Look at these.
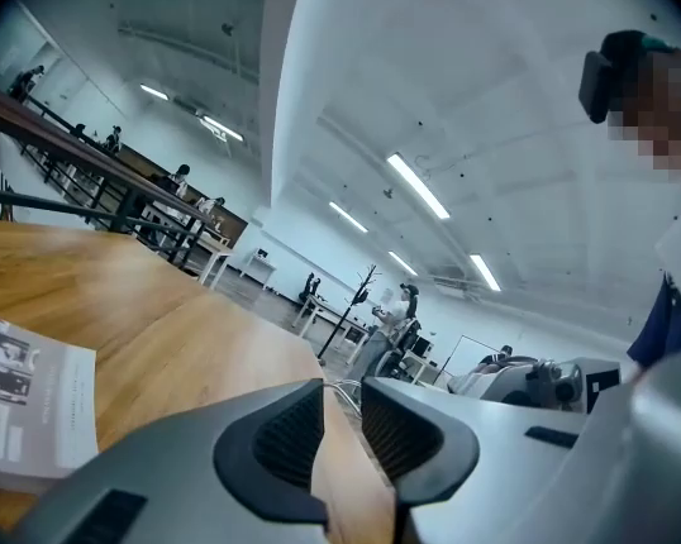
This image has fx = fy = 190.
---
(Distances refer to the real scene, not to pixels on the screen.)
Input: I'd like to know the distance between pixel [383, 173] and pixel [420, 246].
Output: Approx. 2.73 meters.
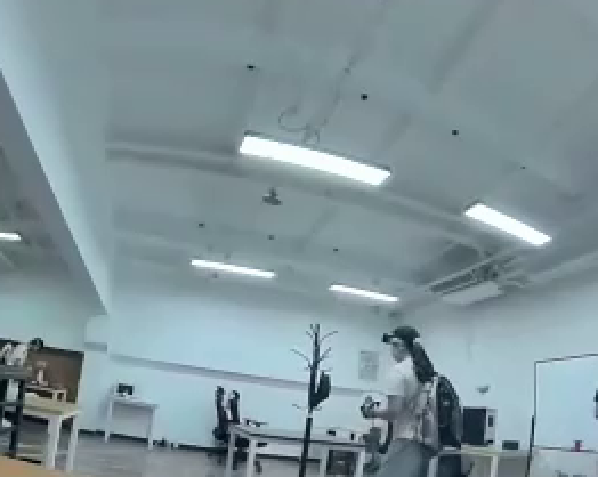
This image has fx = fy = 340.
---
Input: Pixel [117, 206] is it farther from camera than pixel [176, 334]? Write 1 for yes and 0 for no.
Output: 0
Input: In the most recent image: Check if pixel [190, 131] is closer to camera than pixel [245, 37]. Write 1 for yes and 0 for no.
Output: 0
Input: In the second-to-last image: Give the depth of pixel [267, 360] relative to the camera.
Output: Approx. 0.51 meters.
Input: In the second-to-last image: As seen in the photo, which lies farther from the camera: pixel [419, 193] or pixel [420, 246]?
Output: Pixel [420, 246].
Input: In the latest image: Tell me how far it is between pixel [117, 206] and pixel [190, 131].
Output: Approx. 1.74 meters.
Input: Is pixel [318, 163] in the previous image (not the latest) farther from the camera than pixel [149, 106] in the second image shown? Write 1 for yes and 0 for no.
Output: 1
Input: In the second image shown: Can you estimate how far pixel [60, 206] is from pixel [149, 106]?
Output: Approx. 1.59 meters.
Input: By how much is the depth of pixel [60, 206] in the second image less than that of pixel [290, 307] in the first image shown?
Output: 3.14 meters.
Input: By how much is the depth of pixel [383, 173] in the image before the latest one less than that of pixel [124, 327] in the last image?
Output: 1.51 meters.
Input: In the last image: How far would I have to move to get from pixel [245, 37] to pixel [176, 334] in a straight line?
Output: Approx. 4.28 meters.
